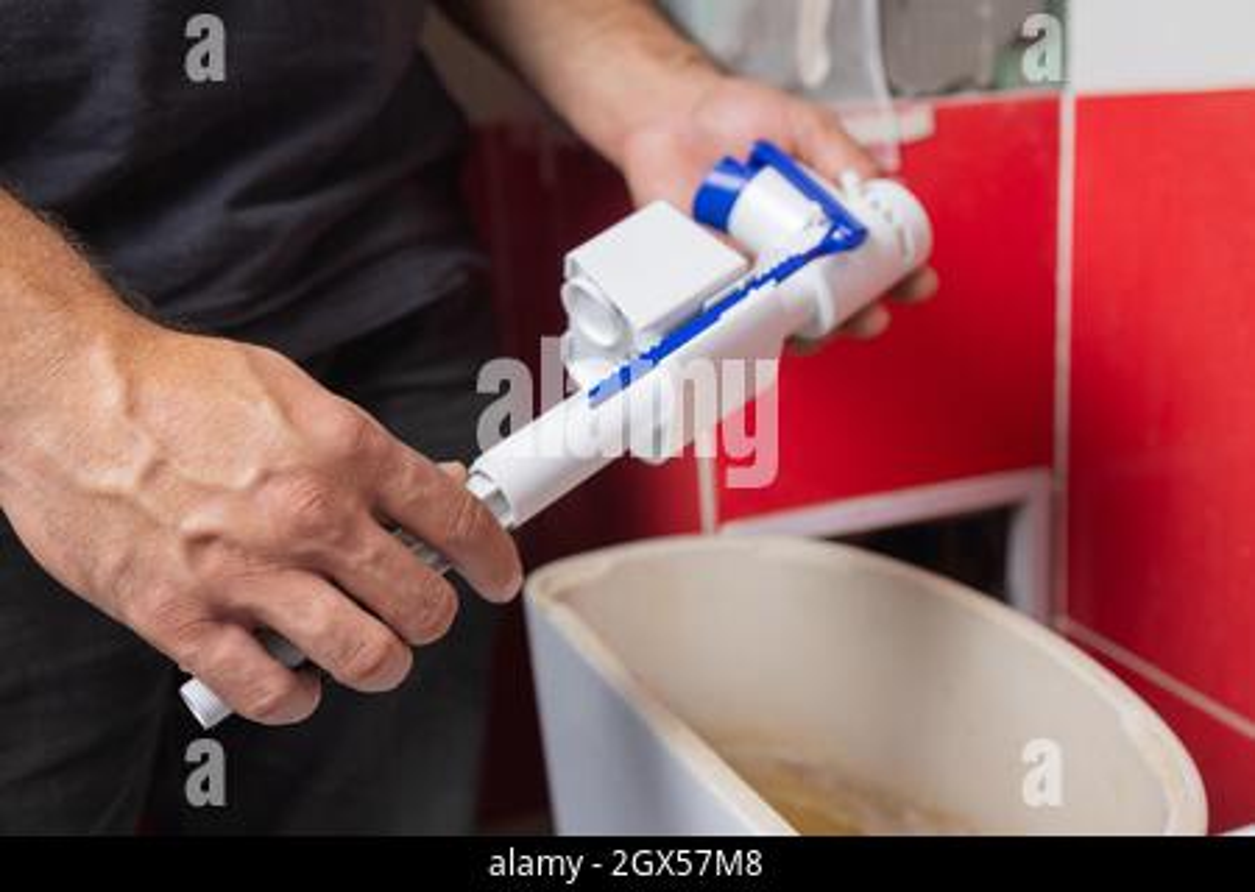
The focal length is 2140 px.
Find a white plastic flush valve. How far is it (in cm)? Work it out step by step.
Position in the image: (684, 327)
Opposite edges: (193, 712), (891, 182)
Span in the image = sqrt((891 - 193)^2 + (712 - 182)^2) = 876 px
Real span ≈ 34.0 cm
Distance = focal length * real span / span in the image = 2140 * 34.0 / 876 = 83.1 cm
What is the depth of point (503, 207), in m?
1.20
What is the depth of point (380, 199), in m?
0.95
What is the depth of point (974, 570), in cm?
115.6
